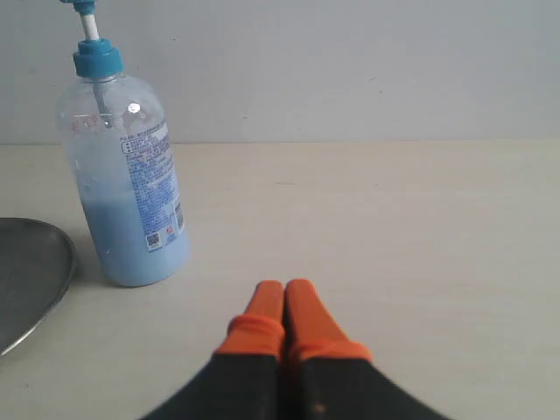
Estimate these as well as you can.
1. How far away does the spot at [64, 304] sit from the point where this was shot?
402 mm
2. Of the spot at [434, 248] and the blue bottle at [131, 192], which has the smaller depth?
the blue bottle at [131, 192]
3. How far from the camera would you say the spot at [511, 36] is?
582 mm
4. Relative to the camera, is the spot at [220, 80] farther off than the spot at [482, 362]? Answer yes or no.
yes
